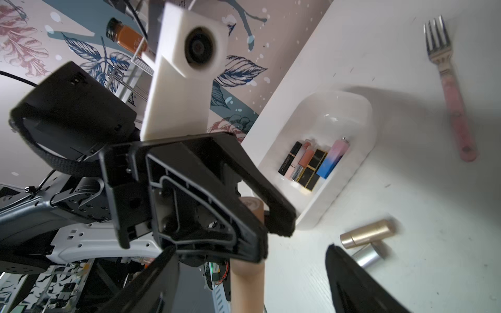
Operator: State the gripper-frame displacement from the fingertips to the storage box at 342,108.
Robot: 6.6 inches to the right, 0.5 inches up and 10.7 inches forward
